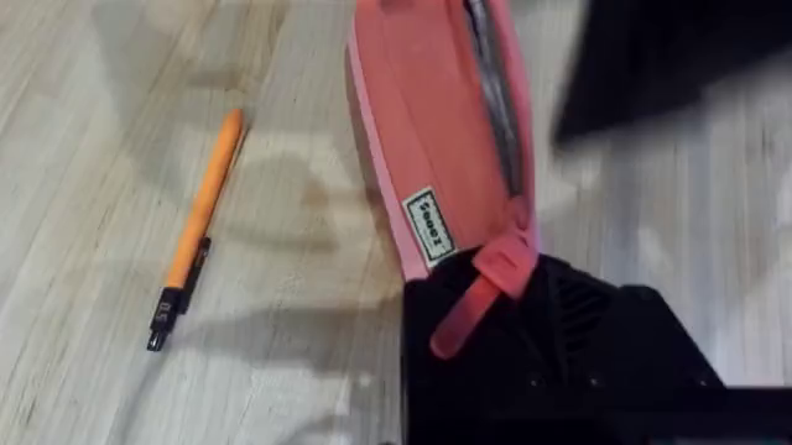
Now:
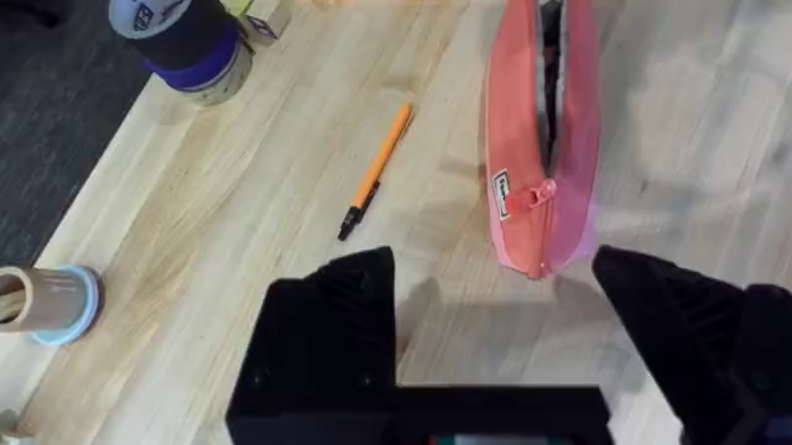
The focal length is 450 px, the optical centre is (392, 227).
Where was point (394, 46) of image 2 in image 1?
[197, 25]
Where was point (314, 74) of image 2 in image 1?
[62, 74]
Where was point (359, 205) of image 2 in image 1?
[179, 284]
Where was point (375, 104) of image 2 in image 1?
[181, 114]
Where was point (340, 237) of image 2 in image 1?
[153, 346]
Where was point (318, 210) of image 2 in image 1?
[102, 304]
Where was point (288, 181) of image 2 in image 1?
[33, 261]
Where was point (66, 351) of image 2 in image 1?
out of view
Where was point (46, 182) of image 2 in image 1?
out of view
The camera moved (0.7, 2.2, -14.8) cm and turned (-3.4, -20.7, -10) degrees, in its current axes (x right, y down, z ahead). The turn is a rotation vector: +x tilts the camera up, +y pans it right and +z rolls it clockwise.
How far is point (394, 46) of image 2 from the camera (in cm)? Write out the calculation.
Match in image 1: (197, 25)
Lens distortion: small
Corrected for the turn = (197, 25) rotated by (3.4, 20.7, 10) degrees = (405, -8)
Disparity in y = -8 - 46 = -54 px
Pixels from centre = -8 - 227 = -235 px
Depth = (focal length * move down - pixels from centre * move ahead) / disparity = (450 * 2.2 - (-235) * (-14.8)) / (-54) = (990 - 3478) / (-54) = -2488 / (-54) = 46.1 cm
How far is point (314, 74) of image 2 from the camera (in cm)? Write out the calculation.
Match in image 1: (62, 74)
Lens distortion: small
Corrected for the turn = (62, 74) rotated by (3.4, 20.7, 10) degrees = (289, 35)
Disparity in y = 35 - 74 = -39 px
Pixels from centre = 35 - 227 = -192 px
Depth = (focal length * move down - pixels from centre * move ahead) / disparity = (450 * 2.2 - (-192) * (-14.8)) / (-39) = (990 - 2841.6) / (-39) = -1851.6 / (-39) = 47.5 cm
